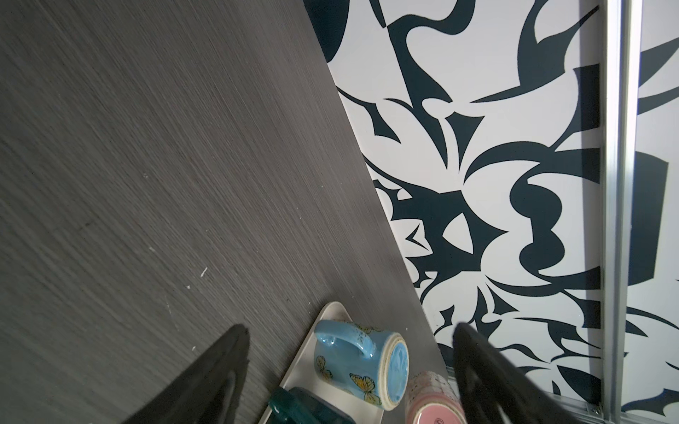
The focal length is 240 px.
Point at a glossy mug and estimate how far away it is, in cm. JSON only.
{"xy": [361, 354], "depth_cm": 31.0}
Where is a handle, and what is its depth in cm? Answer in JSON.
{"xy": [331, 330], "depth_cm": 31.2}
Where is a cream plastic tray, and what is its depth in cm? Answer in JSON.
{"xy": [300, 376], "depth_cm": 33.2}
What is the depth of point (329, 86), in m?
0.457
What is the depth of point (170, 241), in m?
0.228
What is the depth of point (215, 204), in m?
0.264
